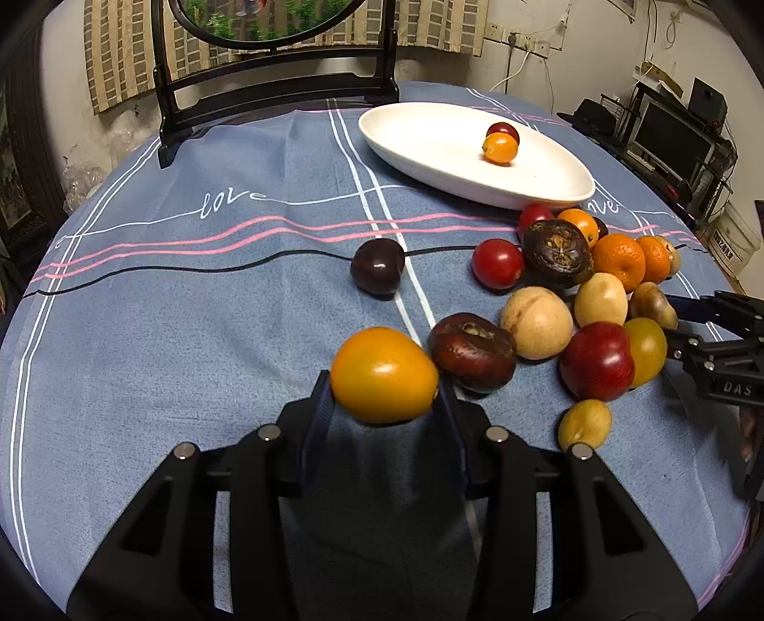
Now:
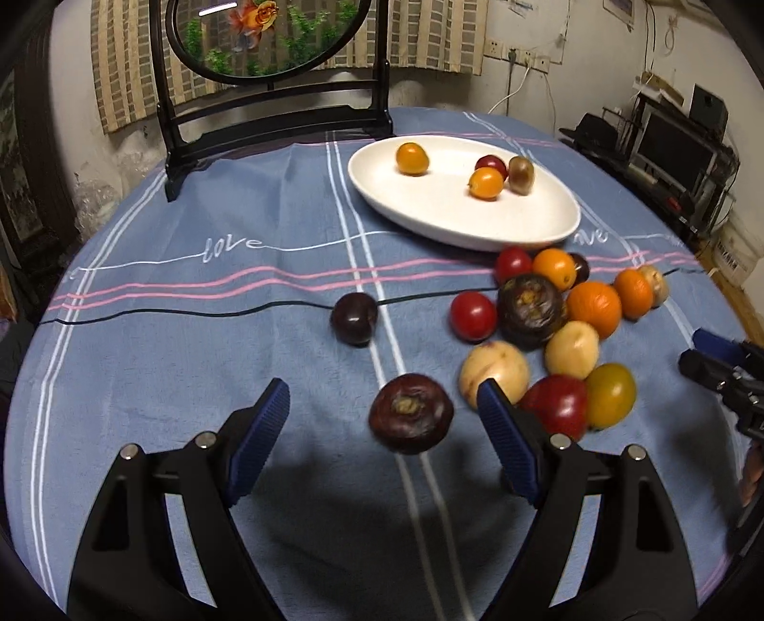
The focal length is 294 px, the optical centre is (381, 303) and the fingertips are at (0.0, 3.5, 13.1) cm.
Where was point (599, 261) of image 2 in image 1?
[615, 229]
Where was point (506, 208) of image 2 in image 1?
[522, 172]
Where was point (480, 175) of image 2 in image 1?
[495, 139]
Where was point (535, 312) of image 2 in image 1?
[565, 257]
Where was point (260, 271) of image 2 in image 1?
[267, 220]
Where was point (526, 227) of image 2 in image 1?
[545, 188]
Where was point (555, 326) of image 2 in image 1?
[582, 277]
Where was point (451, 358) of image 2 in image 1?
[484, 311]
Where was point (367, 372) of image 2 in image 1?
[396, 325]
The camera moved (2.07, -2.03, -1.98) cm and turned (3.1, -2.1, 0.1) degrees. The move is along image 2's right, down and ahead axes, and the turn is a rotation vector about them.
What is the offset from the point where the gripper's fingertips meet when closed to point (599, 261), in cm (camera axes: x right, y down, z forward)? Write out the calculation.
Match in image 1: (615, 229)
Lens distortion: too large to triangulate
Depth by eye ~ 23.8 cm
Right of the camera ~ 22.4 cm
Down from the camera ~ -4.3 cm
From the fingertips = (right, down, depth) - fingertips = (22.4, -4.3, 23.8) - (0.0, 3.5, 13.1) = (22.4, -7.8, 10.7) cm
Is that point where the fingertips would close? no
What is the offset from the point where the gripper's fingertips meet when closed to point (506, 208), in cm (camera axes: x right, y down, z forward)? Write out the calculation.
Match in image 1: (522, 172)
Lens distortion: too large to triangulate
Depth by eye ~ 28.4 cm
Right of the camera ~ 13.5 cm
Down from the camera ~ -10.2 cm
From the fingertips = (right, down, depth) - fingertips = (13.5, -10.2, 28.4) - (0.0, 3.5, 13.1) = (13.5, -13.7, 15.3) cm
Is that point where the fingertips would close? no
